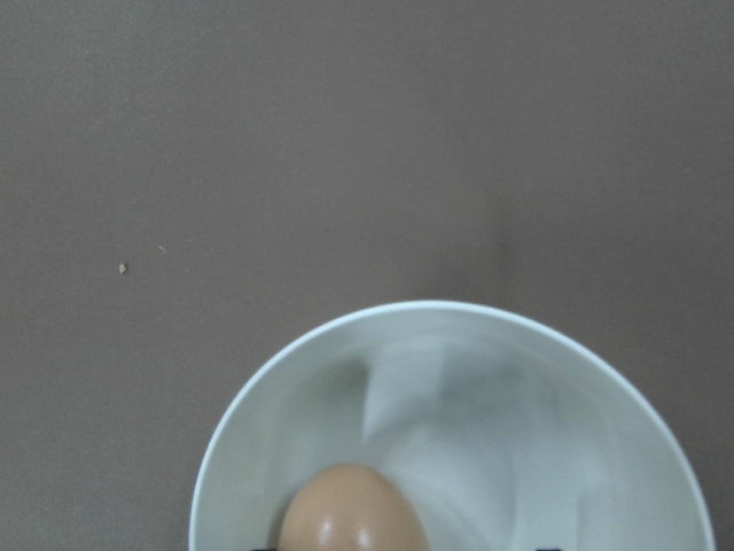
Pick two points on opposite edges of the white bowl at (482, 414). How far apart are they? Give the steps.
True size ~ 11.9 cm
Opposite edges: (217, 426), (666, 426)
Size in the image = 666 - 217 = 449 px
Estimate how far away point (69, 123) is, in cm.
19.5
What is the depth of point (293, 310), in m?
0.180
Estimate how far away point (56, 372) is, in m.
0.194
